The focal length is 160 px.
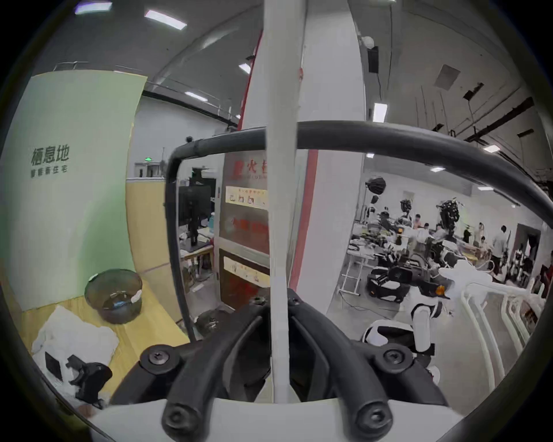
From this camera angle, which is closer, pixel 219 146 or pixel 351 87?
pixel 219 146

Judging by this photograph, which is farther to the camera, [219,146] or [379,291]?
[379,291]

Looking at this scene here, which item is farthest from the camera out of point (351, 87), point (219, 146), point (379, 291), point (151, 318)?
point (379, 291)

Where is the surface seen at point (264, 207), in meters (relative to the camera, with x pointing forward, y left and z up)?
(1.008, 0.073, 0.089)

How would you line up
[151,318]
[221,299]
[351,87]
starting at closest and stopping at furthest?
1. [151,318]
2. [351,87]
3. [221,299]

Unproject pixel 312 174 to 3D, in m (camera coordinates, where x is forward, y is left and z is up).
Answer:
(0.976, -0.227, 0.294)

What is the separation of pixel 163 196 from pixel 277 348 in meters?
1.247

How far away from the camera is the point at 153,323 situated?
1.792 feet

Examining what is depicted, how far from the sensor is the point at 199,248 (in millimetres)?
1480

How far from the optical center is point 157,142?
11.584ft

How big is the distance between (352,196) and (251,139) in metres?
0.934

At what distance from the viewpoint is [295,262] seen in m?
1.026

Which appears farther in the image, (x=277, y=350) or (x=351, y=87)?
(x=351, y=87)

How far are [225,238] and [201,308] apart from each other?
0.931 meters

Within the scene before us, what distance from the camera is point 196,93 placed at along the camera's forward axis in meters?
3.669

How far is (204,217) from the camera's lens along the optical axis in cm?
162.4

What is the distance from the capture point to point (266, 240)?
1.035 metres

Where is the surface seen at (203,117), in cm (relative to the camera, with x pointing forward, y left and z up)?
(464.1, 257.1, 364.8)

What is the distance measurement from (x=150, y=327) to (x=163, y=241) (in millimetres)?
678

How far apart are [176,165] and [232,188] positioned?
89.5cm

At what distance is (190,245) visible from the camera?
4.831 feet

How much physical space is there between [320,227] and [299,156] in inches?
18.81

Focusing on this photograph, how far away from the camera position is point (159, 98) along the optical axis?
2.930m
